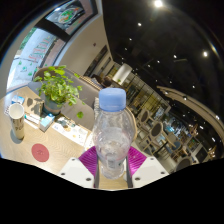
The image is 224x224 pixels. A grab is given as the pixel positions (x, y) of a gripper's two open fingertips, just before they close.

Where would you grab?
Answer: [[41, 120], [51, 128]]

